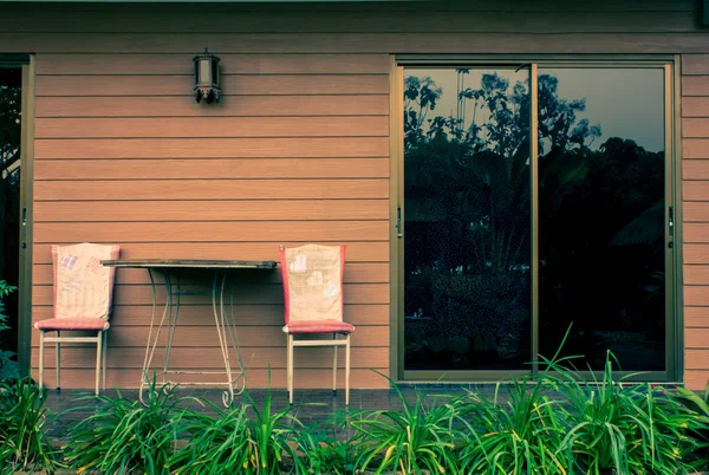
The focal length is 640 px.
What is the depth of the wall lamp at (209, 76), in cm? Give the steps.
Edge pixels: (206, 48), (207, 103)
Real span ~ 34.4 cm
Apparent span = sqrt((207 - 206)**2 + (103 - 48)**2) = 55 px
Depth = focal length * real span / apparent span = 640 * 34.4 / 55 = 400.3 cm
